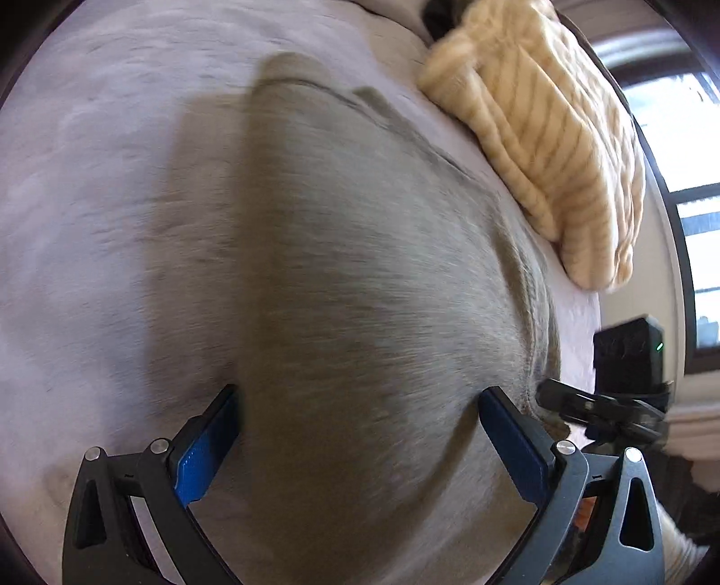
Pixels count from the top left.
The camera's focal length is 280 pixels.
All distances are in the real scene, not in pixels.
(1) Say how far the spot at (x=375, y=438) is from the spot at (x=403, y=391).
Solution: Best guess: 2.0 cm.
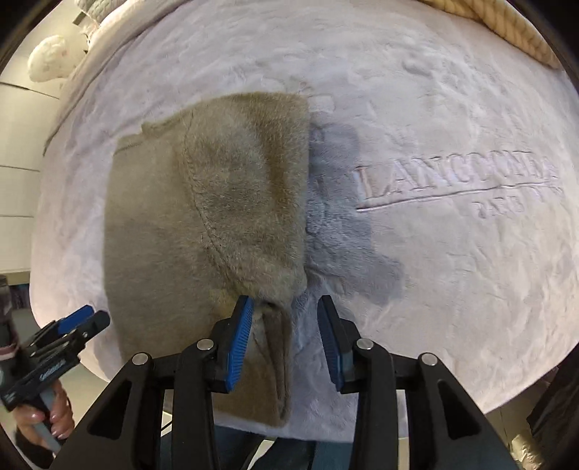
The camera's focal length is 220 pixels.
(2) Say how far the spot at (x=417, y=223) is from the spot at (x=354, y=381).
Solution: Best guess: 10.7 cm.
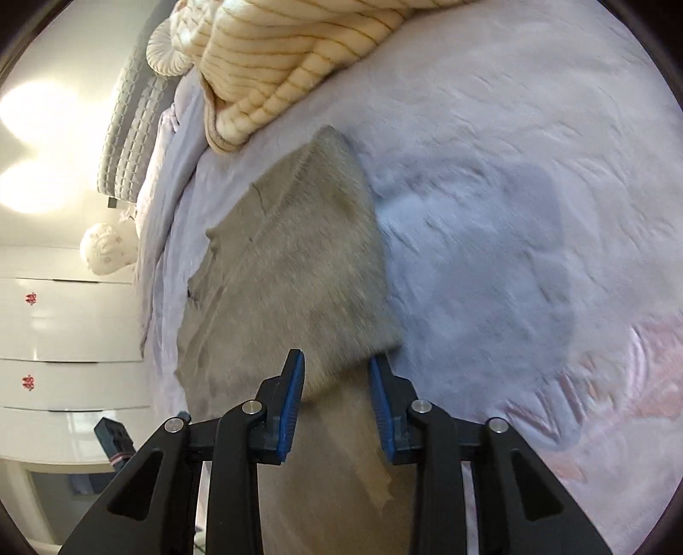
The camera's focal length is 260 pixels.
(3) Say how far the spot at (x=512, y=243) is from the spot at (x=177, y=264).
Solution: Best guess: 52.4 cm.
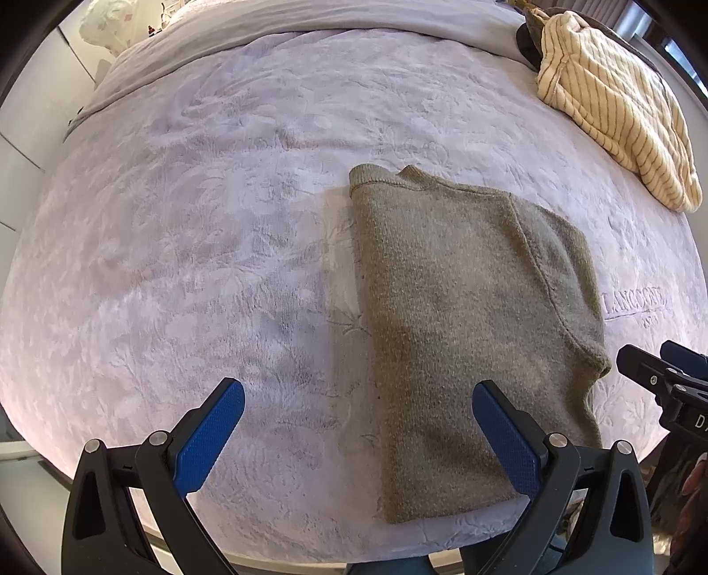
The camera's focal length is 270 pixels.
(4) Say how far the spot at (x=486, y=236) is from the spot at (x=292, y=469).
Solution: Best guess: 25.4 cm.
